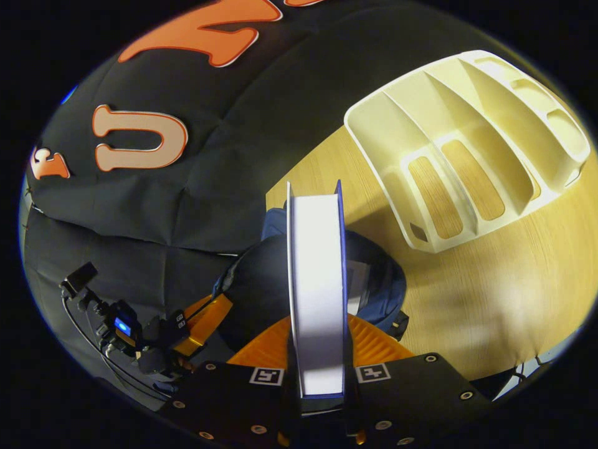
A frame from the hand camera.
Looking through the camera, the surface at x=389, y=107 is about twenty-three centimetres away.
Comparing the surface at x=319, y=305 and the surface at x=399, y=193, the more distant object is the surface at x=399, y=193.
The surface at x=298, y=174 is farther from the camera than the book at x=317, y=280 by fifty-four centimetres.
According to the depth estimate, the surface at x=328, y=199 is thirteen centimetres from the camera.
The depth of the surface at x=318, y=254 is thirteen centimetres.
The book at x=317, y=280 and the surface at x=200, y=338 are twenty-one centimetres apart.
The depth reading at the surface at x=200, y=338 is twenty centimetres.
